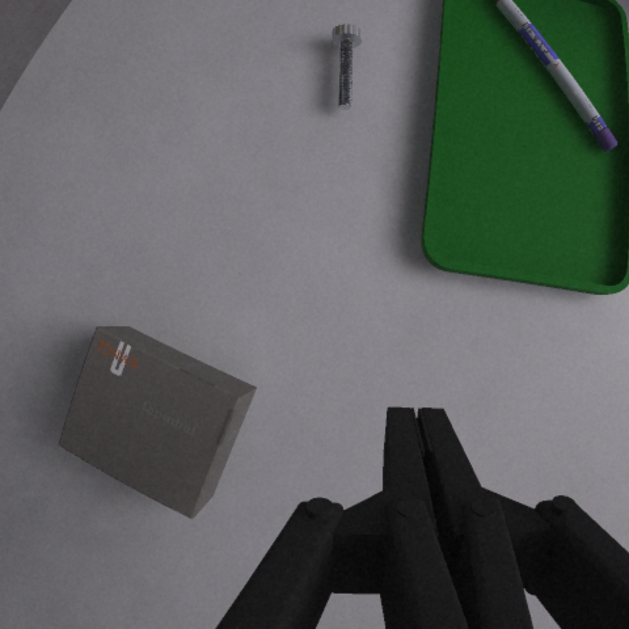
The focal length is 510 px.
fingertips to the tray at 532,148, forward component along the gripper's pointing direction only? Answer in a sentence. The gripper's remaining advance to be level with the tray is 115mm.
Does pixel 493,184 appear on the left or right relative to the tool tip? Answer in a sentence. Compared with the jaws, pixel 493,184 is off to the right.
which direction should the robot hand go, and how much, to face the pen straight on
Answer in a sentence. Along its own axes, the gripper should go toward the pen by 82mm right and 115mm up.
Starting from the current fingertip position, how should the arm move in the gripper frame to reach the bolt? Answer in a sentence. For the tool tip to get to the bolt, move it 18mm left, 123mm up and 124mm forward.
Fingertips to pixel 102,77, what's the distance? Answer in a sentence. The gap between the jaw tips and pixel 102,77 is about 232mm.
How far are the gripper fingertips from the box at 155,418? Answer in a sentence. The Euclidean distance from the gripper fingertips to the box is 110mm.
